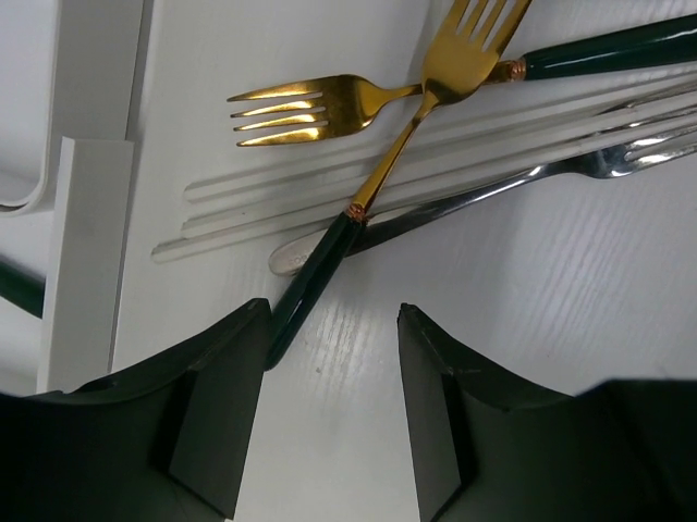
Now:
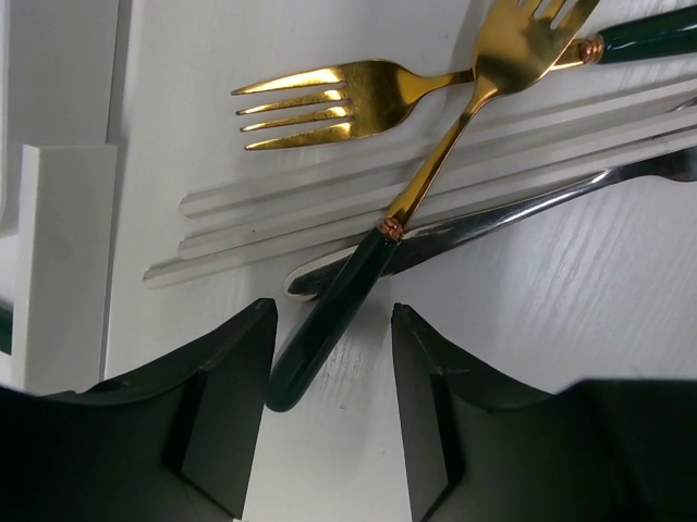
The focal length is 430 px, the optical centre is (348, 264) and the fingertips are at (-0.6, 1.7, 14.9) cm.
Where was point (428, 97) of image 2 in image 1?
[389, 105]
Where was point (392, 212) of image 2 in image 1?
[357, 199]
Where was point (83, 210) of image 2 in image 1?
[105, 194]
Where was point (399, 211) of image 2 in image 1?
[362, 198]
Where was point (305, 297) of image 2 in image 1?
[286, 272]
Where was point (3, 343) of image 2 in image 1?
[36, 307]
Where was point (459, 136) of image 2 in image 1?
[409, 137]
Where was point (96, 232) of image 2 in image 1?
[114, 213]
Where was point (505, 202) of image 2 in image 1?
[452, 192]
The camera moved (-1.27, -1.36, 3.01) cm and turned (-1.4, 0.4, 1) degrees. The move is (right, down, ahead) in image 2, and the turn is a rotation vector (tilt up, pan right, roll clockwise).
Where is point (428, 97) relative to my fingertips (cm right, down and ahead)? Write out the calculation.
In image 1: (389, 105)
Lens distortion: small
Without the rotation = (389, 105) rotated by (1.4, -0.4, -1) degrees = (383, 92)
Parallax in x = 383 − 428 = -45 px
Pixels from centre = 383 − 348 = 35 px
Depth = (focal length × move right − pixels from centre × move ahead) / parallax = (430 × (-1.27) − 35 × 3.01) / (-45) = (-546.1 − 105.35) / (-45) = -651.45 / (-45) = 14.5 cm
Right of the camera = (x − centre x) × depth / focal length = (428 − 348) × 14.5 / 430 = 2.7 cm
Down from the camera = (y − centre y) × depth / focal length = (97 − 264) × 14.5 / 430 = -5.6 cm
From the fingertips = (right, down, depth) − fingertips = (2.7, -5.6, 14.5) − (-0.6, 1.7, 14.9) = (3.3, -7.3, -0.4) cm
If I closed now, would that point be between the fingertips? no
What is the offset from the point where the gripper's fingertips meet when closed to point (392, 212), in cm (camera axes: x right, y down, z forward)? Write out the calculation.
In image 1: (357, 199)
Lens distortion: small
Without the rotation = (357, 199) rotated by (1.4, -0.4, -1) degrees = (353, 188)
Parallax in x = 353 − 392 = -39 px
Pixels from centre = 353 − 348 = 5 px
Depth = (focal length × move right − pixels from centre × move ahead) / parallax = (430 × (-1.27) − 5 × 3.01) / (-39) = (-546.1 − 15.05) / (-39) = -561.15 / (-39) = 14.4 cm
Right of the camera = (x − centre x) × depth / focal length = (392 − 348) × 14.4 / 430 = 1.5 cm
Down from the camera = (y − centre y) × depth / focal length = (212 − 264) × 14.4 / 430 = -1.7 cm
From the fingertips = (right, down, depth) − fingertips = (1.5, -1.7, 14.4) − (-0.6, 1.7, 14.9) = (2.1, -3.4, -0.5) cm
If I closed now, would that point be between the fingertips? no
